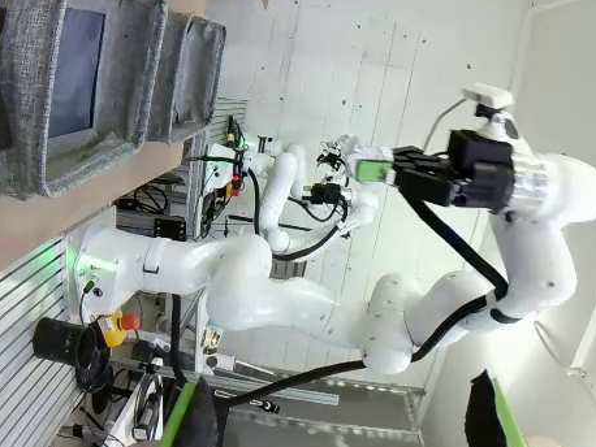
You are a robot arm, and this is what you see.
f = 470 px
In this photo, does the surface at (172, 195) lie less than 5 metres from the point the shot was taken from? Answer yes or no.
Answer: yes
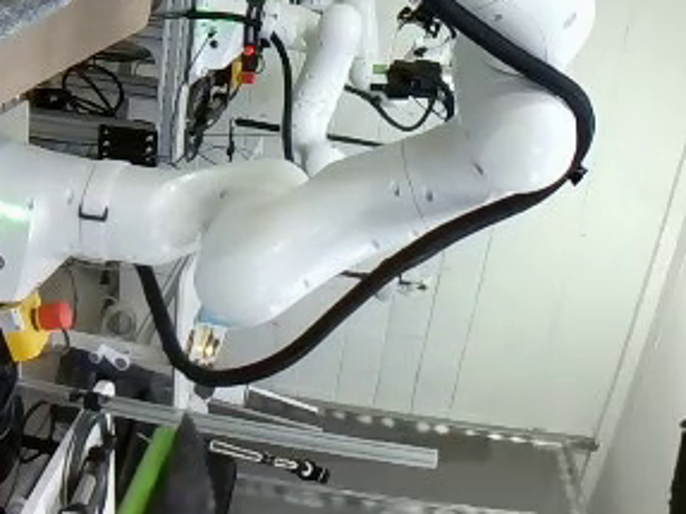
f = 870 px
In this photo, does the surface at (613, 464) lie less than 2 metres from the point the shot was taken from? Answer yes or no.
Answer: no
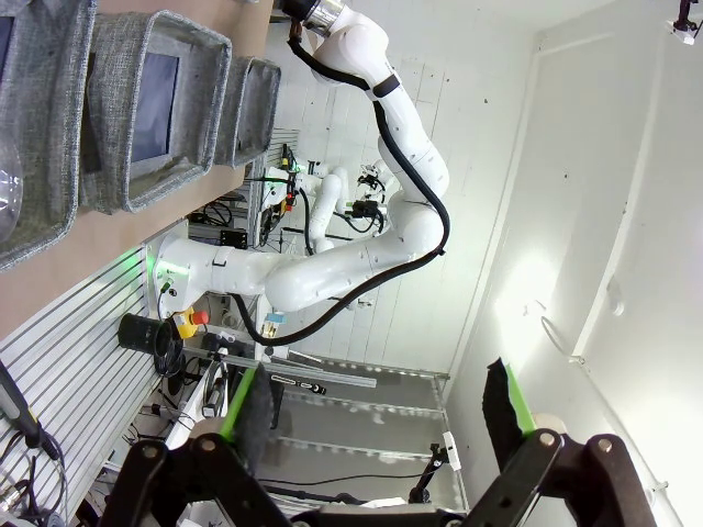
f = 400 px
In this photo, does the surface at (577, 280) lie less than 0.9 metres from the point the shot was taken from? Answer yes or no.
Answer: no
